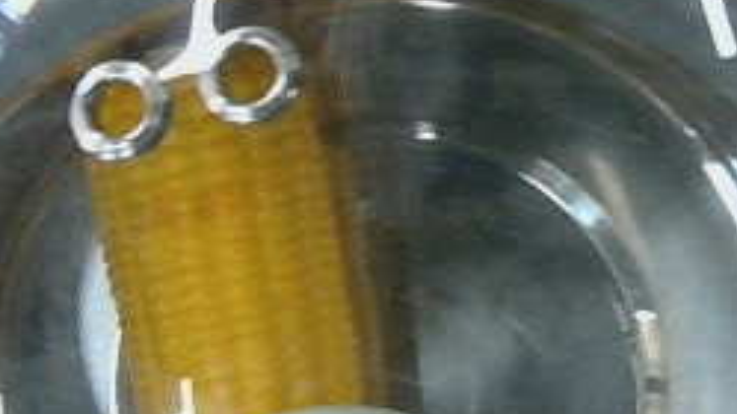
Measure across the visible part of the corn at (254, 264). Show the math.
Actual span ≈ 5.0 cm
Endpoints: (114, 294), (360, 242)
Span in the image = √((360 − 114)² + (294 − 242)²) = 251 px
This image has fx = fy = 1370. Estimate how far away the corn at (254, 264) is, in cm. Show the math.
Depth = focal length × actual span ÷ span in the image = 1370 × 5.0 ÷ 251 = 27.3 cm
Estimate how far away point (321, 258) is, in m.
0.270
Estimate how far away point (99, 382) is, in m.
0.284
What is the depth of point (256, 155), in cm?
26.2
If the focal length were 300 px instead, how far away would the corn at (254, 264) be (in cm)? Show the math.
Depth = focal length × actual span ÷ span in the image = 300 × 5.0 ÷ 251 = 6.0 cm
